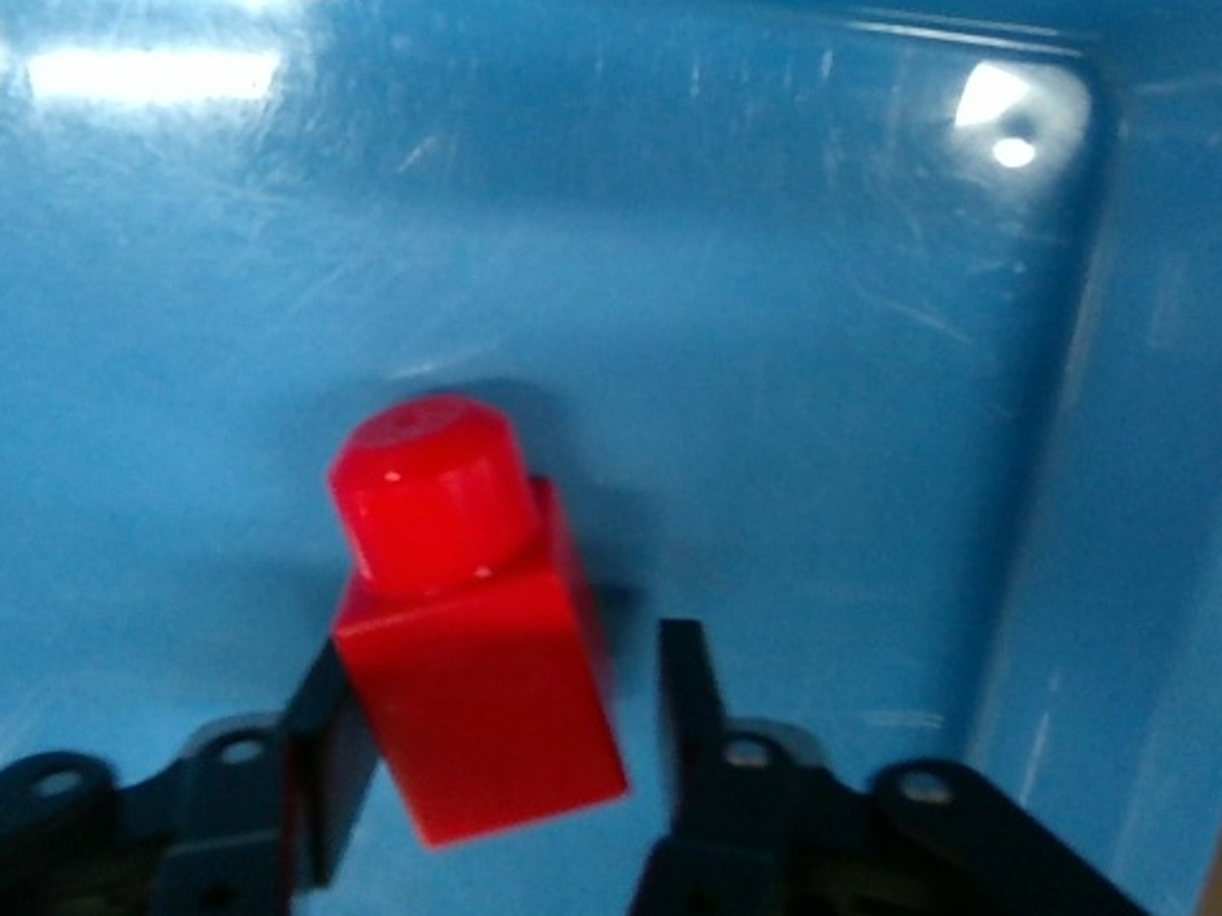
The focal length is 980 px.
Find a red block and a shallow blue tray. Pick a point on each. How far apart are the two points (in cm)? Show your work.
Red block: at (466, 633), depth ≈ 13.4 cm
Shallow blue tray: at (879, 158), depth ≈ 14.8 cm
Difference across the image ≈ 9.1 cm
Depth difference = 14.8 − 13.4 = 1.4 cm
Straight-line distance = √(difference across the image² + depth difference²) = √(9.1² + 1.4²) = 9.2 cm
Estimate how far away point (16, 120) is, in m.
0.141
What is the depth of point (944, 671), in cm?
17.2
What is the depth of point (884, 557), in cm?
16.6
